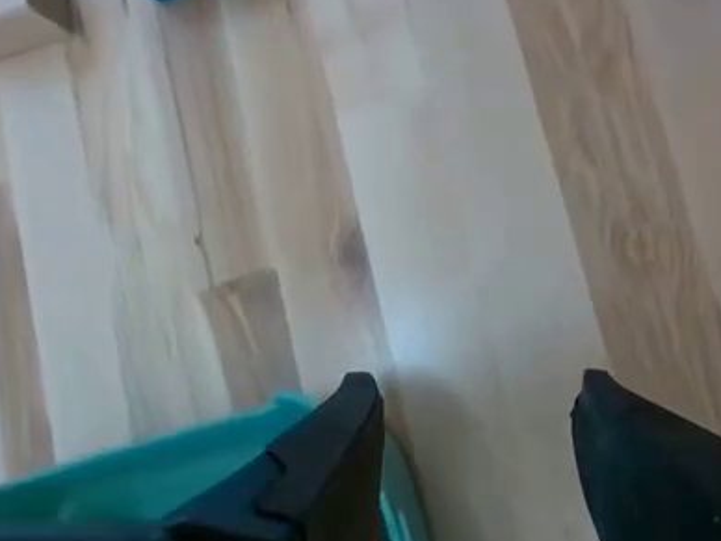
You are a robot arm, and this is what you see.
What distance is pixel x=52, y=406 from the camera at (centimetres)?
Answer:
approximately 30.5 centimetres
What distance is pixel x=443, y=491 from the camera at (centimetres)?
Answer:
approximately 24.6 centimetres
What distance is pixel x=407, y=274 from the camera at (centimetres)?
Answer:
approximately 26.2 centimetres
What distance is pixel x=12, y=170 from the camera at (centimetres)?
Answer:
approximately 32.8 centimetres
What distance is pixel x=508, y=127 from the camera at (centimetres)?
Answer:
approximately 25.7 centimetres
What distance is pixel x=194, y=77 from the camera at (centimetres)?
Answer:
approximately 30.4 centimetres
